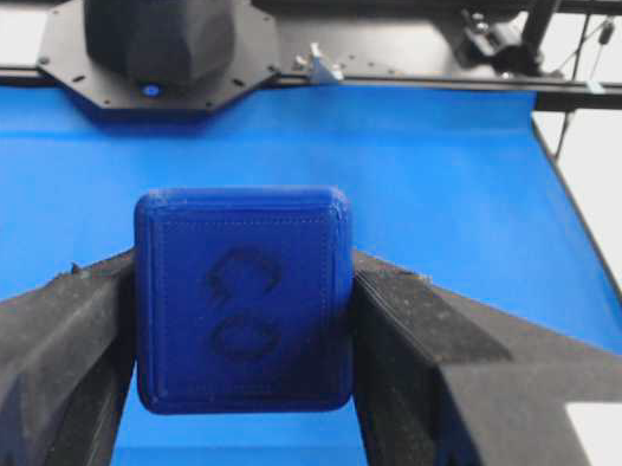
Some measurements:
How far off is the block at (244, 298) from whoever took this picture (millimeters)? 135 mm.
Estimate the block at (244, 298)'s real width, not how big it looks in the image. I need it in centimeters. 3.8 cm.
